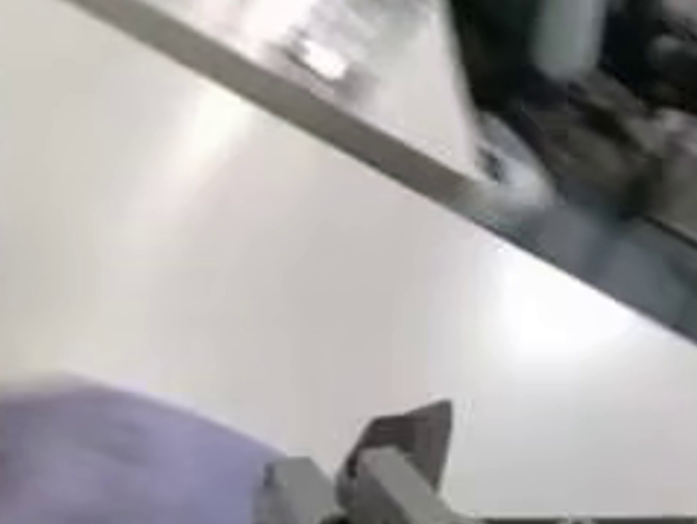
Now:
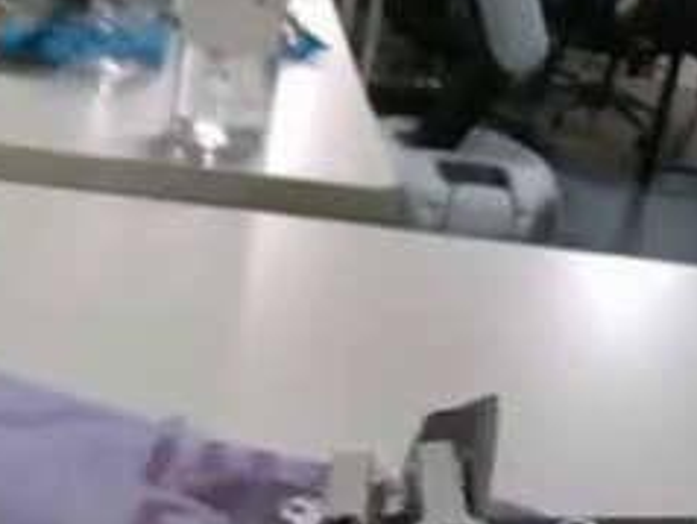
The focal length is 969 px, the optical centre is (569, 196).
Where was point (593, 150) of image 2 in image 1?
[584, 174]
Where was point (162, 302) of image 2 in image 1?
[272, 230]
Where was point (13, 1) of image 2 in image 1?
out of view
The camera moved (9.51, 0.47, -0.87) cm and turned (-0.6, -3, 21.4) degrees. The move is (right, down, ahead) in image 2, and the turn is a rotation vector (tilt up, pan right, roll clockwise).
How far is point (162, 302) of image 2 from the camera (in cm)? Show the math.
Match in image 1: (272, 230)
Lens distortion: small
Corrected for the turn = (272, 230) rotated by (0.6, 3, -21.4) degrees = (356, 315)
Disparity in x = 356 − 162 = 194 px
Pixels from centre = 356 − 569 = -213 px
Depth = (focal length × move right − pixels from centre × move ahead) / disparity = (969 × 9.51 − (-213) × (-0.87)) / 194 = (9215.19 − 185.31) / 194 = 9029.88 / 194 = 46.5 cm
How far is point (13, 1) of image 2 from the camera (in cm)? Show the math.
Match in image 1: out of view, so can't triangulate
Depth by eye ≈ 83.5 cm
